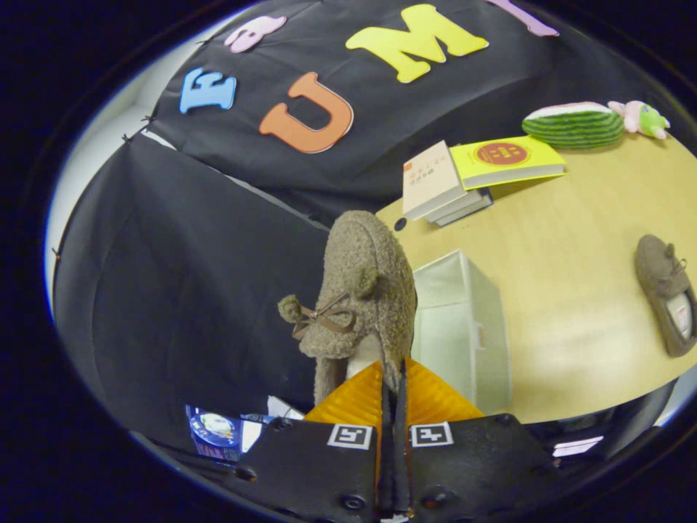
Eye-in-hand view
In this picture, how far from the camera is the spot at pixel 425,344? (Unit: meters) Round it.
0.47
In this picture, how far from the camera is the spot at pixel 260,256? (Unit: meters) Round it.
0.96
In this picture, how far from the camera is the white storage box seen at 459,327? (Unit: meters) Round it.
0.43
In this picture, how far from the camera is the spot at pixel 443,317? (Unit: meters) Round it.
0.47
In this picture, how far from the camera is the spot at pixel 303,163? (Unit: meters) Round it.
0.86
In this picture, how far from the camera is the spot at pixel 356,112? (Unit: meters) Round it.
0.64
Measure how far the white storage box seen at 459,327 and the spot at pixel 260,256 are from each other. (Unit: meters) Round it.
0.82
